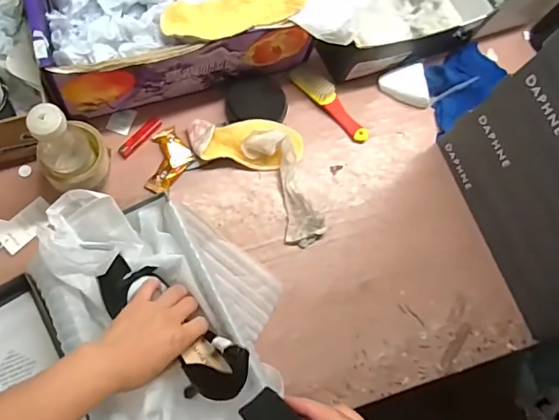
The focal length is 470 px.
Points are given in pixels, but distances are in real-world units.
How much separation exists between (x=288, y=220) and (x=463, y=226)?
0.253 meters

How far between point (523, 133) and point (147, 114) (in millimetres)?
498

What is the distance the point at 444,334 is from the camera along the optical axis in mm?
681

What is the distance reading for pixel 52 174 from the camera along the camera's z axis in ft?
1.819

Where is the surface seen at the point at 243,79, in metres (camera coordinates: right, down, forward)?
(-0.058, -0.204, 0.711)

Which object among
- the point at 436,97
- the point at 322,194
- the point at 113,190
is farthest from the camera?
the point at 436,97

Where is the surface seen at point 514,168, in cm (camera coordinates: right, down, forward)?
(28.4, -5.6, 63.3)

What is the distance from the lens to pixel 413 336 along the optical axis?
672mm

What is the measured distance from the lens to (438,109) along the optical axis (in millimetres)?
787

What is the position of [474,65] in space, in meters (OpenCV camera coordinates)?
(0.310, -0.238, 0.798)

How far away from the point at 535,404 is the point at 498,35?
2.250 ft

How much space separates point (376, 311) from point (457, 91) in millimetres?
373

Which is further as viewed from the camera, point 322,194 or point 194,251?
point 322,194

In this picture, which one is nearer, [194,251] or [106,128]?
[194,251]

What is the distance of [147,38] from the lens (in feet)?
1.878

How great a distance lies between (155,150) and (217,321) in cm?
27.2

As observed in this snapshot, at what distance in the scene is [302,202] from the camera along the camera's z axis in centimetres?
68.7

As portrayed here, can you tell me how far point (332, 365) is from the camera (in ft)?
2.102

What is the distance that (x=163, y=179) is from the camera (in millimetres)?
655

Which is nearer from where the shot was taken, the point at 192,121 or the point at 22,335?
the point at 22,335

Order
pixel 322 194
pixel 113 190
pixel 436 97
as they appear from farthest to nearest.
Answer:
pixel 436 97 > pixel 322 194 > pixel 113 190

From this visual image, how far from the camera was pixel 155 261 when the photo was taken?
562mm

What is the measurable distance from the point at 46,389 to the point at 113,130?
0.399m
